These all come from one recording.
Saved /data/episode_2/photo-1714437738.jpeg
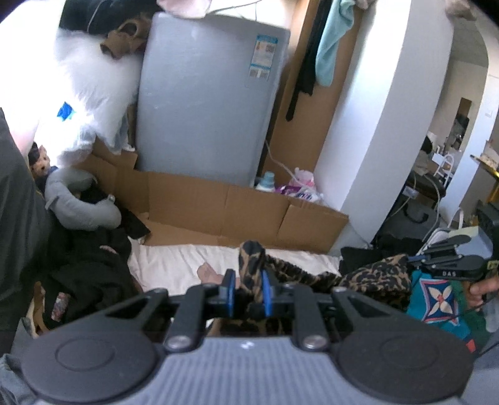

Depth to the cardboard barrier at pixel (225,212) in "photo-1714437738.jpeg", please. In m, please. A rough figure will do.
It's roughly 0.82 meters from the lens.
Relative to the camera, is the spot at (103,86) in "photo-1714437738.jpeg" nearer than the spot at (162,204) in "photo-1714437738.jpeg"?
Yes
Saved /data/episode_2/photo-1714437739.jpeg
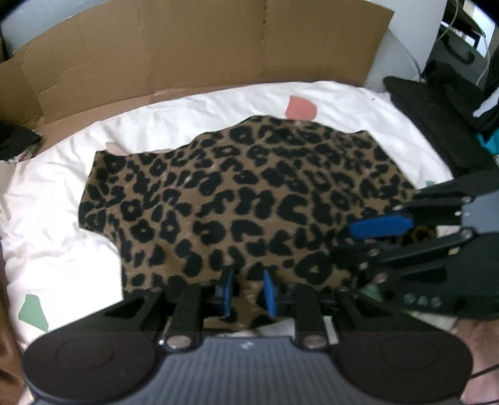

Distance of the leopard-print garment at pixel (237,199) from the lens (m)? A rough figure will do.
About 0.19 meters.
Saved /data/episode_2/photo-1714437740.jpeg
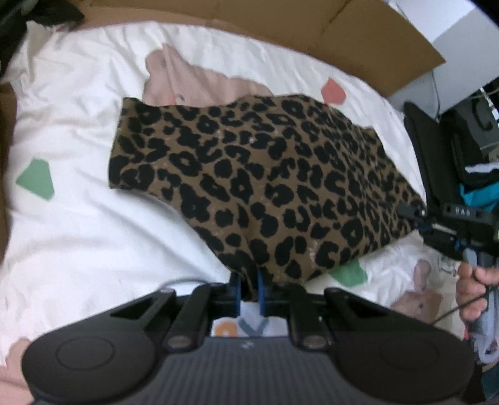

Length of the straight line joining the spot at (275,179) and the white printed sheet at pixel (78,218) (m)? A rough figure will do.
That's roughly 0.18 meters.
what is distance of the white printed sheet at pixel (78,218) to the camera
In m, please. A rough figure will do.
Looks like 0.15 meters.
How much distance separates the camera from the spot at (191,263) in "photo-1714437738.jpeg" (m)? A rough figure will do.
Looks like 0.71 meters.
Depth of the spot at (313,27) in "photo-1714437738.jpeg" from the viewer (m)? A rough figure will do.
Around 0.63 meters.
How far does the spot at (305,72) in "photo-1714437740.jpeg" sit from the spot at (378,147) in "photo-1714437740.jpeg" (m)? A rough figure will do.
The distance is about 0.18 meters.
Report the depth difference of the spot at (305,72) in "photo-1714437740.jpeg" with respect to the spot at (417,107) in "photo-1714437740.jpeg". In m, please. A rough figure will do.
Around -0.10 meters, I think.
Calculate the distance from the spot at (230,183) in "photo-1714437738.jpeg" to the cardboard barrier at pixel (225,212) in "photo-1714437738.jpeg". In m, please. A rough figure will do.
~0.10 meters
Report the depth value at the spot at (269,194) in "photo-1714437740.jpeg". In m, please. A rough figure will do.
It's 0.20 meters away.
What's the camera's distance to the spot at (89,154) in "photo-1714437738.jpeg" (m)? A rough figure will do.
The camera is 0.64 meters from the spot at (89,154) in "photo-1714437738.jpeg".
